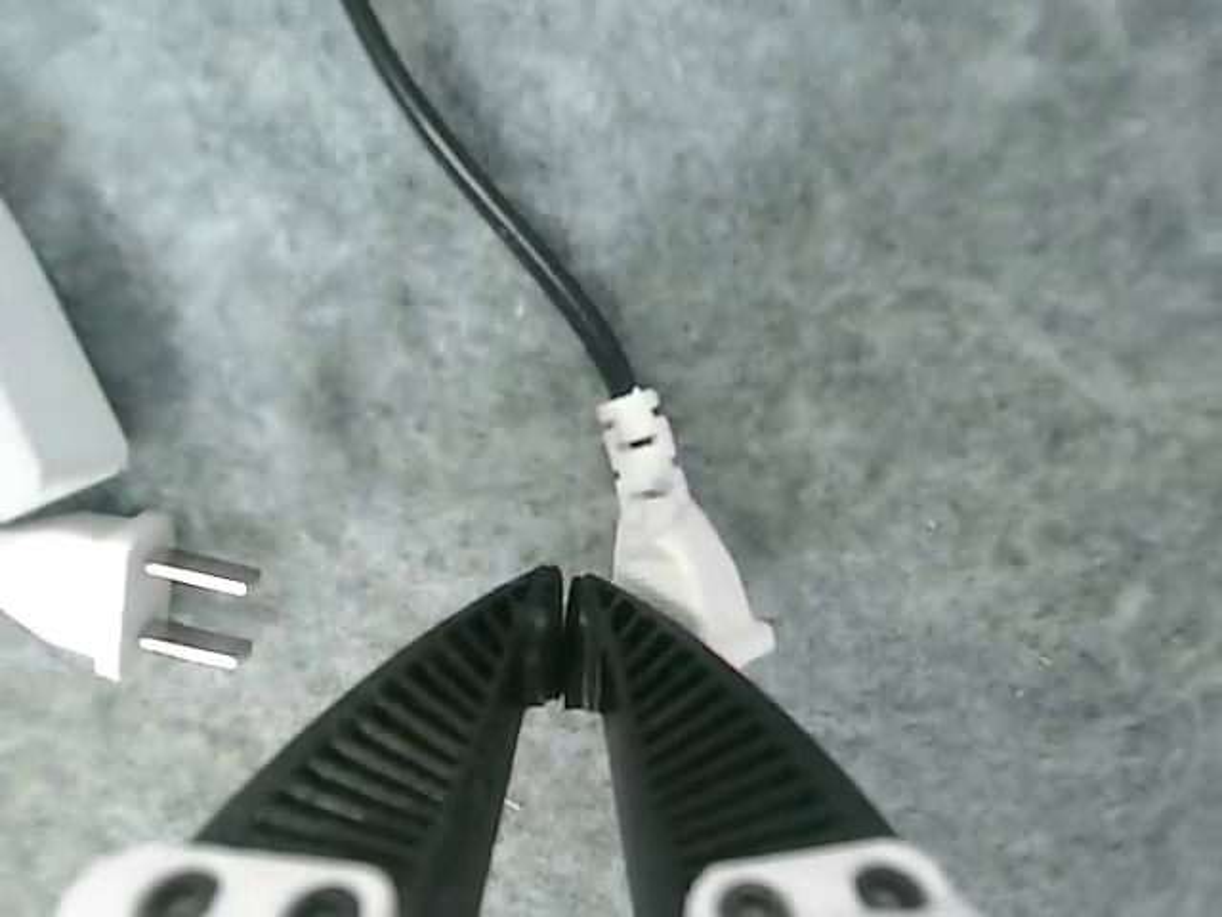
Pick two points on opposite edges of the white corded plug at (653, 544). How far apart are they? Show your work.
True size ~ 1.5 cm
Edges: (613, 564), (708, 518)
Size in the image = sqrt((708 - 613)**2 + (564 - 518)**2) = 106 px
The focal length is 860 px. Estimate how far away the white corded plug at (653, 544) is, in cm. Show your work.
Depth = focal length * true size / size in the image = 860 * 1.5 / 106 = 12.2 cm
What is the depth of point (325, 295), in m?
0.120
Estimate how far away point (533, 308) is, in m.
0.120
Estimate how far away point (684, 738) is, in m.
0.096
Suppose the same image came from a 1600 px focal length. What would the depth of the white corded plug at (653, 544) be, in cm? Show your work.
Depth = focal length * true size / size in the image = 1600 * 1.5 / 106 = 22.6 cm
